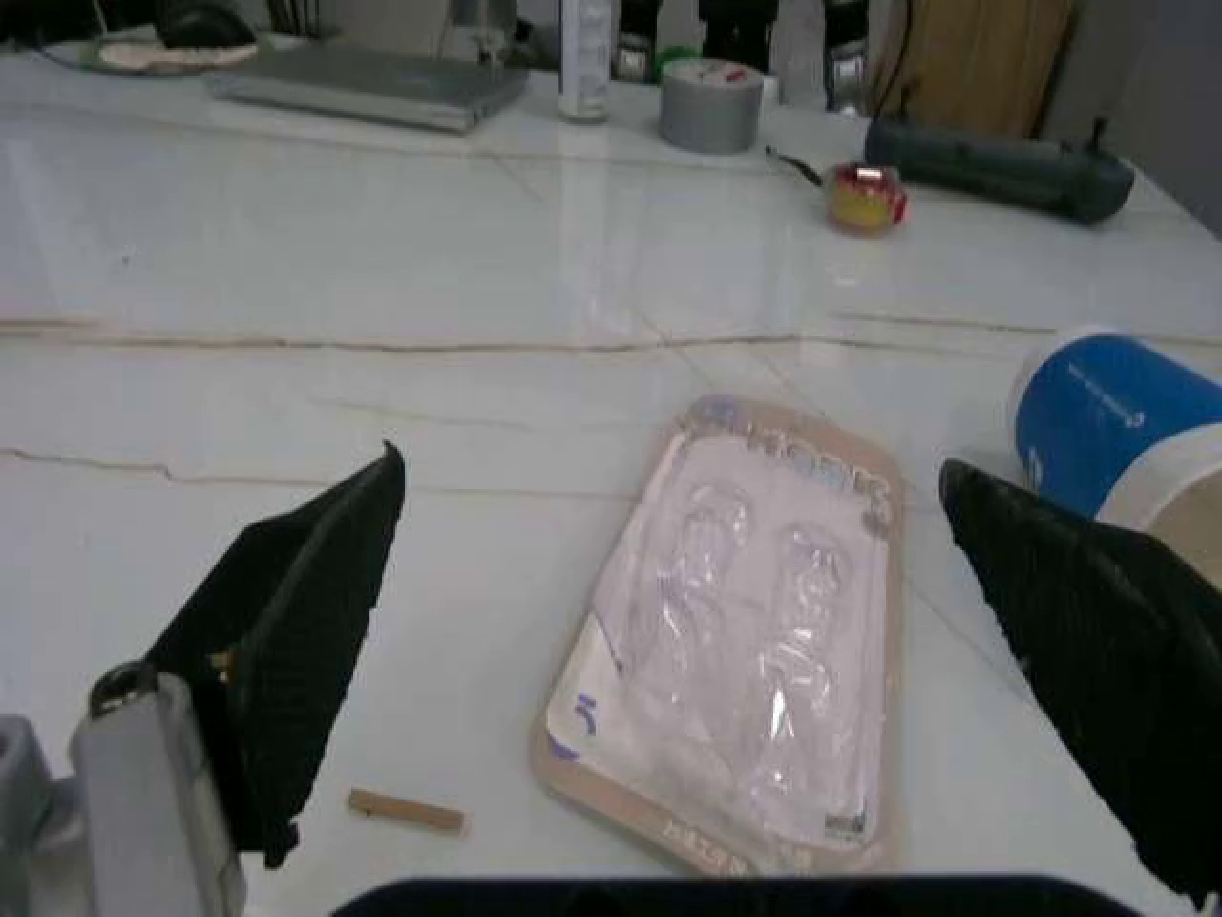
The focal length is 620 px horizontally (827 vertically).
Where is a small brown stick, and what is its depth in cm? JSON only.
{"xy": [405, 812], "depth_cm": 18.6}
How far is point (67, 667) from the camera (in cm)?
21.4
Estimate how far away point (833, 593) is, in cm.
25.2
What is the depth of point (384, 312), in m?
0.384
